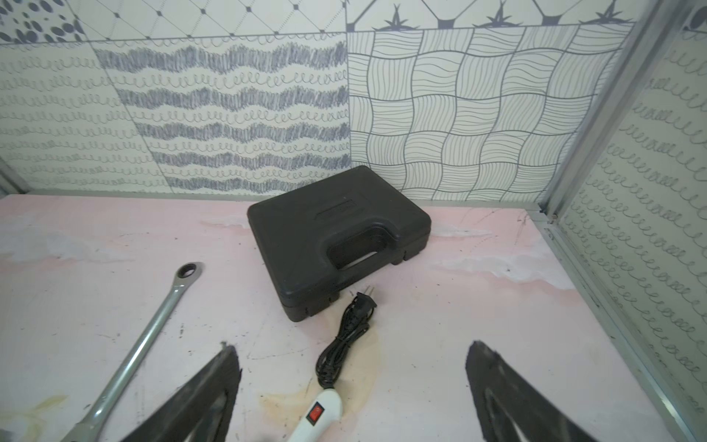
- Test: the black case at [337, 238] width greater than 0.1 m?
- Yes
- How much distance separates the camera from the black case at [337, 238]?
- About 339 mm
